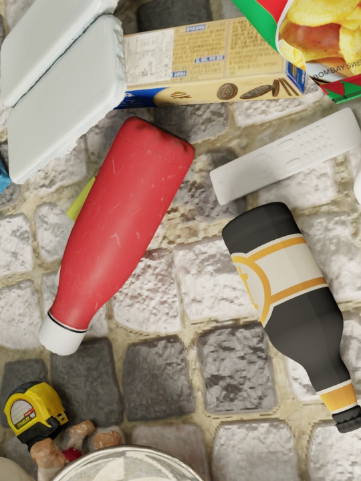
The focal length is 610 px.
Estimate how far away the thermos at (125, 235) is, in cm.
58.3
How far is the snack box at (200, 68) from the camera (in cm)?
55.8
